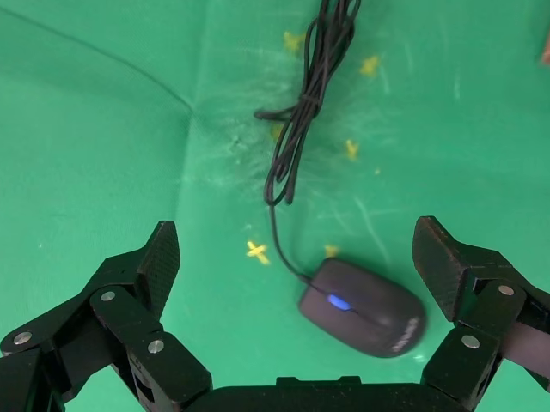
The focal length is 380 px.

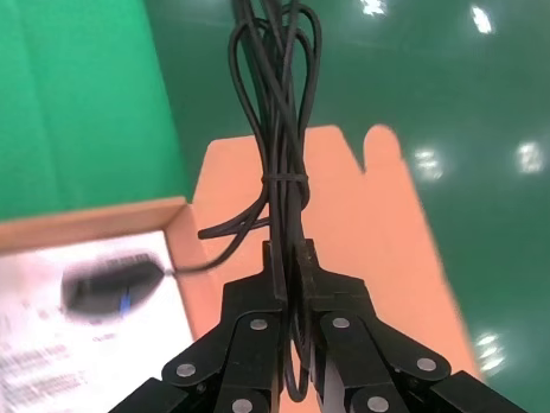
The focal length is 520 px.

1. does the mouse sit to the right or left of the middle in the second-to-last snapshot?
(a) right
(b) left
a
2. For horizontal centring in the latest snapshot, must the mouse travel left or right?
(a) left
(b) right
b
